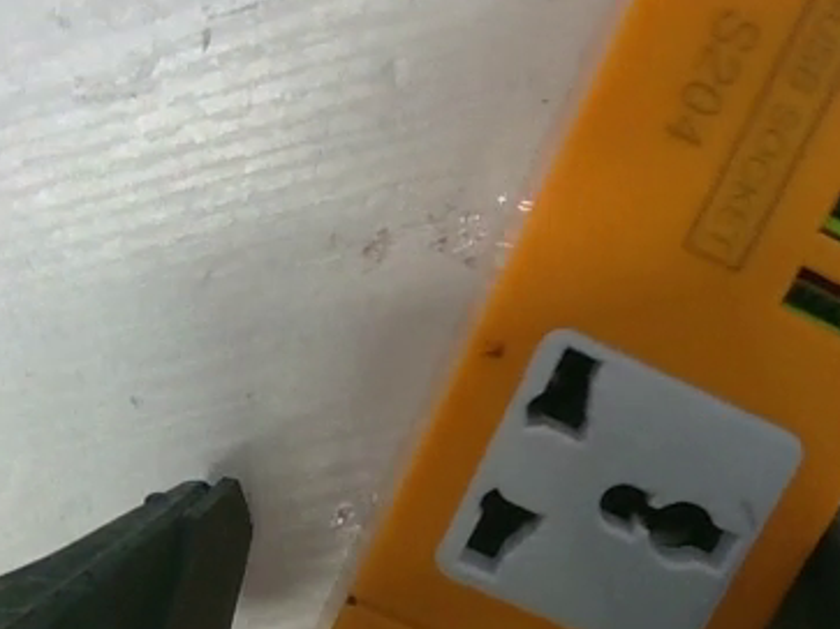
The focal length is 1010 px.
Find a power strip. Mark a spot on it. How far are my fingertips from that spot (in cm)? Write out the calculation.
Where the fingertips would meet: at (495, 498), depth ≈ 14.9 cm
Power strip: at (746, 322), depth ≈ 11.3 cm
Forward = object depth - fingertip depth = 11.3 - 14.9 = -3.6 cm
Right of the fingertips ≈ 2.9 cm
Down from the fingertips ≈ -2.4 cm
Distance = √(forward² + right² + down²) = √((-3.6)² + 2.9² + (-2.4)²) = 5.2 cm
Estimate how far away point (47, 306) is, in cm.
14.2
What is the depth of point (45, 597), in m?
0.095
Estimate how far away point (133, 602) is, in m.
0.107
